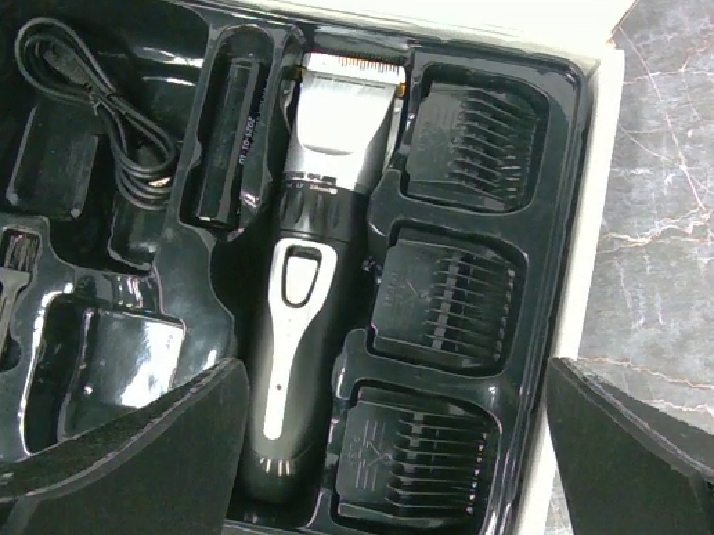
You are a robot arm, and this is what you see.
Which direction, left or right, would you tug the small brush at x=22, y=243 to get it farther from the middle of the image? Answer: left
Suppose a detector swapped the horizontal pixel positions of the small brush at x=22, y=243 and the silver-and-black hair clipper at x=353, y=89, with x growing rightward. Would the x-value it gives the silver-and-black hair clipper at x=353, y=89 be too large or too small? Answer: too small
